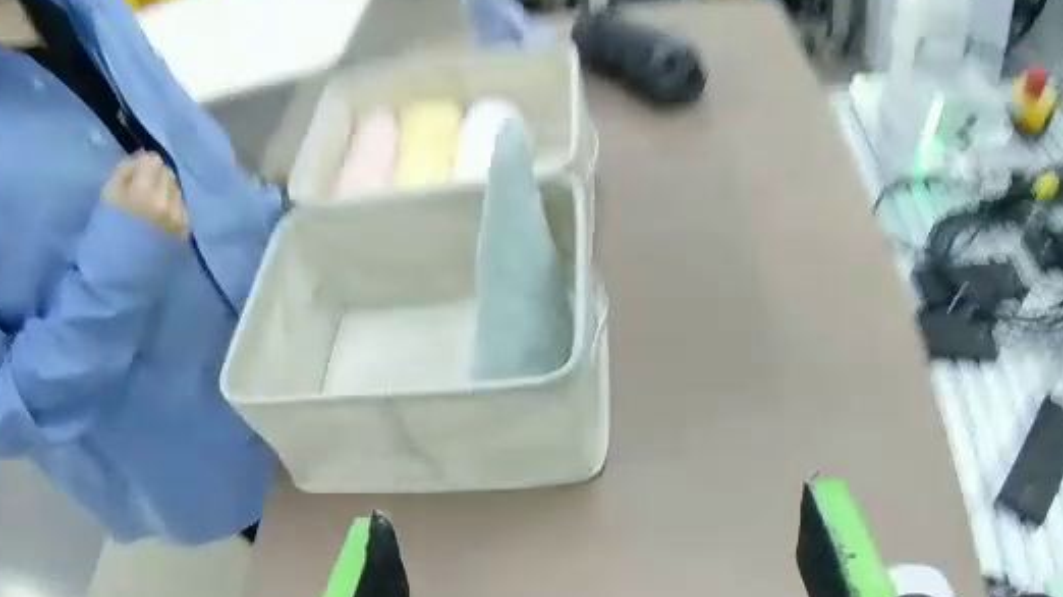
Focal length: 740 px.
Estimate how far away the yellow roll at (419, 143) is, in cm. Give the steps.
Actual span ≈ 6.4 cm
Endpoints: (399, 142), (456, 147)
Span in the image = √((456 − 399)² + (147 − 142)²) = 57 px
Distance from the camera = focal length × actual span ÷ span in the image = 740 × 6.4 ÷ 57 = 83.1 cm
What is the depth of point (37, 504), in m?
1.83
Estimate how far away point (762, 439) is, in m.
0.58
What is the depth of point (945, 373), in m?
0.73
